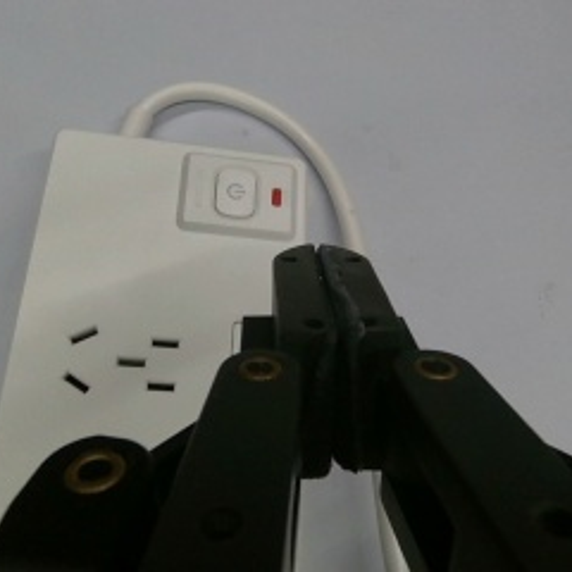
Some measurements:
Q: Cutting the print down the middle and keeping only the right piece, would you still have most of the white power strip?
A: No
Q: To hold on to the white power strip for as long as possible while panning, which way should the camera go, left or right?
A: Left
